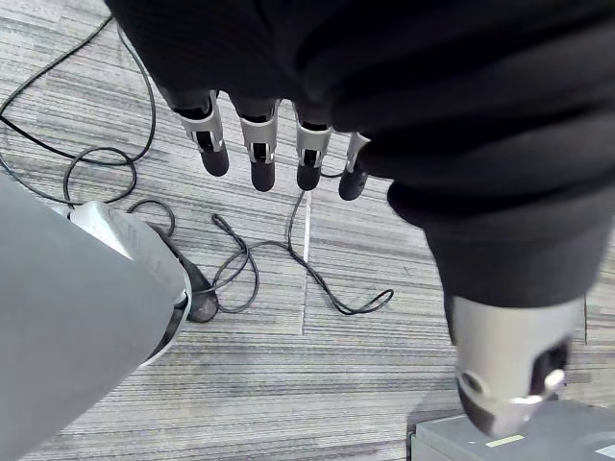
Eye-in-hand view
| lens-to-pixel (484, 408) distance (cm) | 9.5 |
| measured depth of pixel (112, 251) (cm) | 19.8 |
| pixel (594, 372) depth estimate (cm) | 77.2 |
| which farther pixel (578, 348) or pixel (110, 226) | pixel (578, 348) |
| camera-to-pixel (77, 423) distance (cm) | 43.3 |
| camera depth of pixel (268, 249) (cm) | 57.1 |
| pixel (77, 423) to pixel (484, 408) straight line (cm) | 57.4 |
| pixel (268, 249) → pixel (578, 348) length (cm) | 85.1 |
